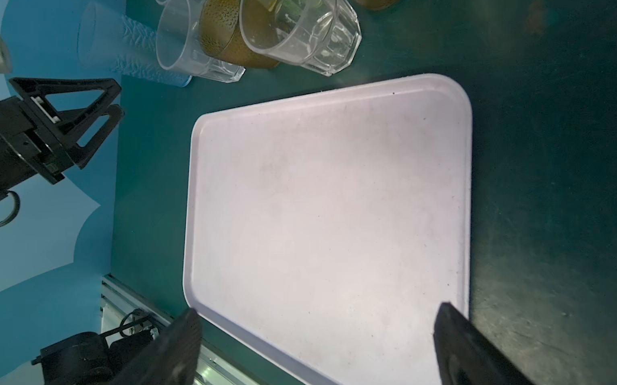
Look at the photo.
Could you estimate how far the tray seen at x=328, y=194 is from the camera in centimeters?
27.7
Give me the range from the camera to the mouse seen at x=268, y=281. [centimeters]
Not in view.
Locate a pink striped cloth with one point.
Not in this picture.
